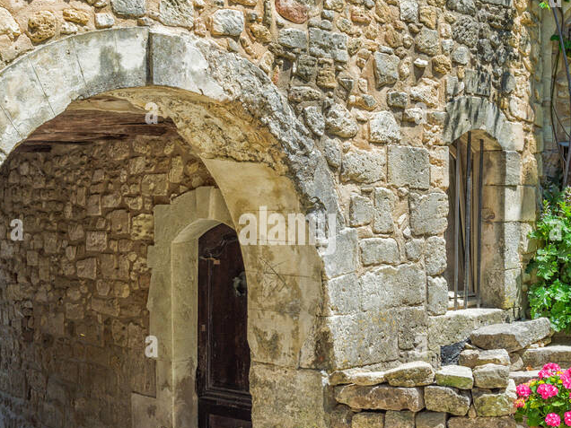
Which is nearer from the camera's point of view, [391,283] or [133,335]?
[391,283]

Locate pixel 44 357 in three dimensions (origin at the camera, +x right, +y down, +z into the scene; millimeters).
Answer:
(-2198, 1310, 8579)

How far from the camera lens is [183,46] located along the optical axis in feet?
15.9

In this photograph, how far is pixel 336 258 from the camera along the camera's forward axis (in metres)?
5.70

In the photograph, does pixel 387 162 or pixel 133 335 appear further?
pixel 133 335

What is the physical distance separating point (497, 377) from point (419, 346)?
3.26 feet

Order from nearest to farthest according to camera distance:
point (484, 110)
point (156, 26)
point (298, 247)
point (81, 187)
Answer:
point (156, 26) < point (298, 247) < point (484, 110) < point (81, 187)

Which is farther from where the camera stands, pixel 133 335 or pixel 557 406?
pixel 133 335

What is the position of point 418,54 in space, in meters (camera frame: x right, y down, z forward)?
(0.87, -1.04, 6.25)

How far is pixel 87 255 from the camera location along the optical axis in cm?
808

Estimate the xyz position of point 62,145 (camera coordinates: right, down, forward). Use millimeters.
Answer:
(-1930, -586, 8252)

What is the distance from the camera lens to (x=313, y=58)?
5.57 meters

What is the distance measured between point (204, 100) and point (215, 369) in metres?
2.83

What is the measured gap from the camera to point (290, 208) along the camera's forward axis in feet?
18.6

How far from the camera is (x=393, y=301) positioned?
606 cm

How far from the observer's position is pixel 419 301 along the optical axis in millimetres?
6252

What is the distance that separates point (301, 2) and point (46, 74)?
5.76 ft

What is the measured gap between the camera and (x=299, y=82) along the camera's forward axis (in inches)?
217

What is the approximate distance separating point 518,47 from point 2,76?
436cm

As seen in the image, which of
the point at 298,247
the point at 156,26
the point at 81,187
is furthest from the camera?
the point at 81,187

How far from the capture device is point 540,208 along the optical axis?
7.60 meters

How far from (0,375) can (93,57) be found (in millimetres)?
5651

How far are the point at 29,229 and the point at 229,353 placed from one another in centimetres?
264
